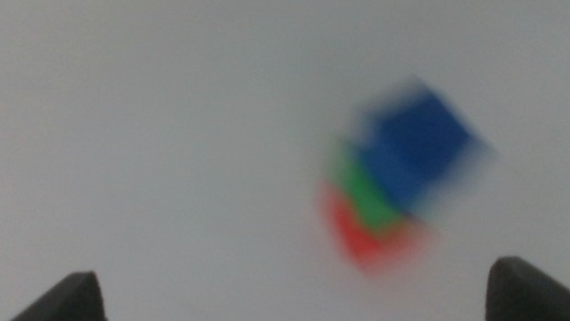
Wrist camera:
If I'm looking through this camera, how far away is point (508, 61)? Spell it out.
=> Sixty-two centimetres
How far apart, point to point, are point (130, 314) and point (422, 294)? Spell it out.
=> Twenty-two centimetres
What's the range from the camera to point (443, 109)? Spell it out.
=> Thirty-eight centimetres
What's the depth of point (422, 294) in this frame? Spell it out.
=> Forty-eight centimetres
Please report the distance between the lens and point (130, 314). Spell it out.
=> Forty-five centimetres
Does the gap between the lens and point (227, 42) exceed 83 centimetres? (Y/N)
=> N
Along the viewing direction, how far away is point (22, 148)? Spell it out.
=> Fifty centimetres
